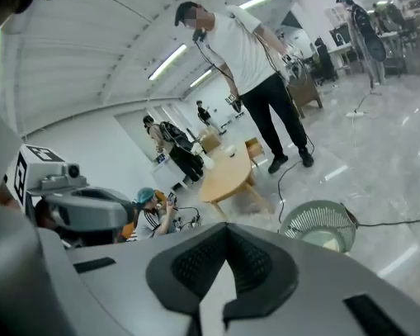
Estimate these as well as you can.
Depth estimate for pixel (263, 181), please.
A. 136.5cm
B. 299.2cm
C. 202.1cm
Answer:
A. 136.5cm
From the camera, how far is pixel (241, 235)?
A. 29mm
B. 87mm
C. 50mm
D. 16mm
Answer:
B. 87mm
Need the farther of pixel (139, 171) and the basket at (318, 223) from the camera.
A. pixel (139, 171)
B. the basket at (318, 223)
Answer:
A. pixel (139, 171)
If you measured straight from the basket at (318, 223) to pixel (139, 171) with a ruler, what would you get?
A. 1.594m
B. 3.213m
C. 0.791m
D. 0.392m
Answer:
B. 3.213m
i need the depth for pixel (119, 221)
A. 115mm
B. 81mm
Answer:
A. 115mm
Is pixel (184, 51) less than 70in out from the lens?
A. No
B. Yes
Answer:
A. No
